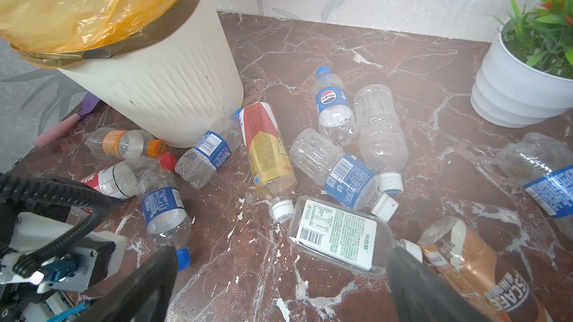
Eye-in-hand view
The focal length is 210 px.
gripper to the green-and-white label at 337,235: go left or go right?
right
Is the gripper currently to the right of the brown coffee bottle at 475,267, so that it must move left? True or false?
false
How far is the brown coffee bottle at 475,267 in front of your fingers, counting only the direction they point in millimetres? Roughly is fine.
73 mm
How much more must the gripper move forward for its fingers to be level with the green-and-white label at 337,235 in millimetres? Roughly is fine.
127 mm
